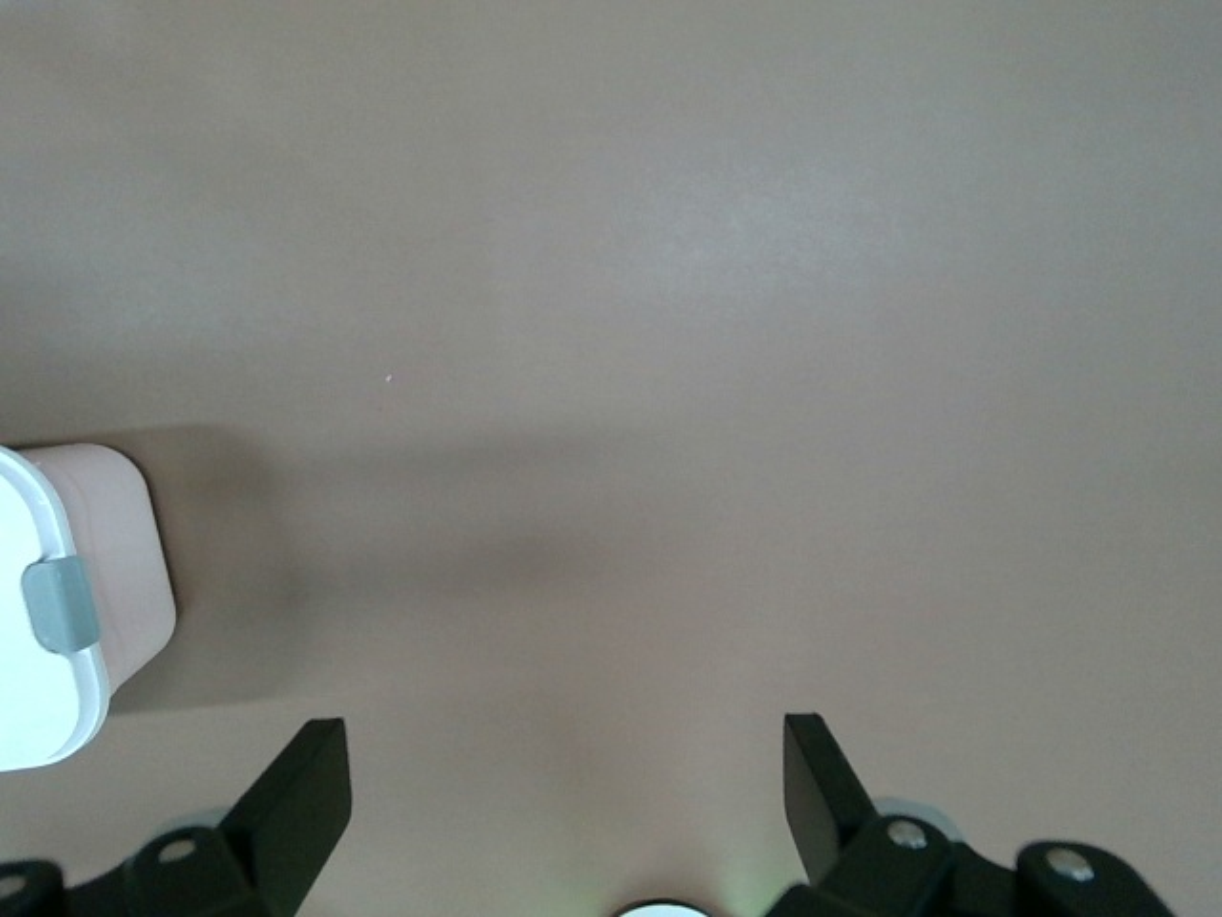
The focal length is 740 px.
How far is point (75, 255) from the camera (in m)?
0.60
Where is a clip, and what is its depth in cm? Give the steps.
Location: (58, 608)
Edges: (49, 558), (72, 653)
Span in the image = √((72 − 49)² + (653 − 558)²) = 98 px
Real span ≈ 6.7 cm
Distance = focal length × real span / span in the image = 740 × 6.7 / 98 = 50.6 cm
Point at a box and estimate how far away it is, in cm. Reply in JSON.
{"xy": [86, 574], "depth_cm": 51.7}
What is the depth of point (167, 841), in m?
0.10
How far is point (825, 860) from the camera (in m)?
0.12
